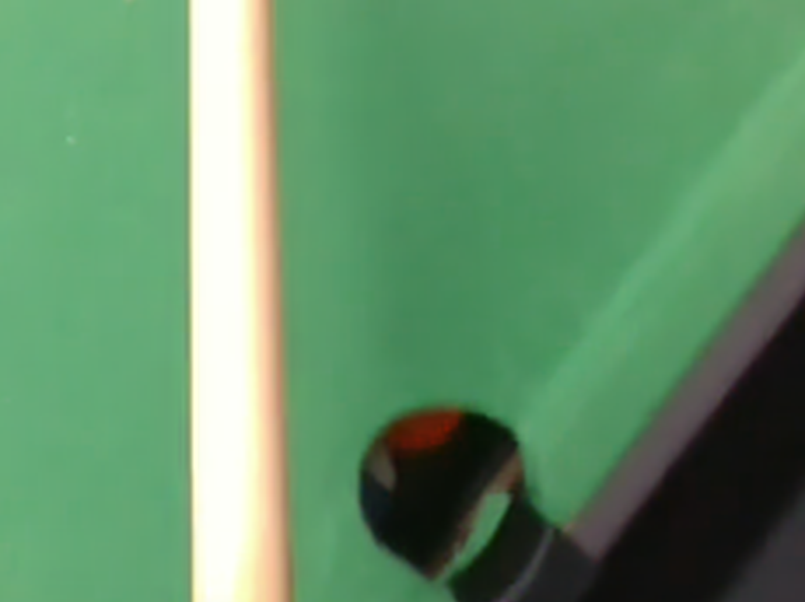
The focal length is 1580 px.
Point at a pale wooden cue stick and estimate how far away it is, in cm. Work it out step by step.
Location: (243, 547)
Endpoints: (190, 186), (274, 184)
Size in pixels = √((274 - 190)² + (186 - 184)²) = 84 px
Actual size ≈ 1.0 cm
Depth = focal length · actual size / size in pixels = 1580 · 1.0 / 84 = 18.8 cm
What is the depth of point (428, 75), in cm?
31.7
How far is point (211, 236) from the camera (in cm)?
18.9
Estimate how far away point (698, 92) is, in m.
0.32
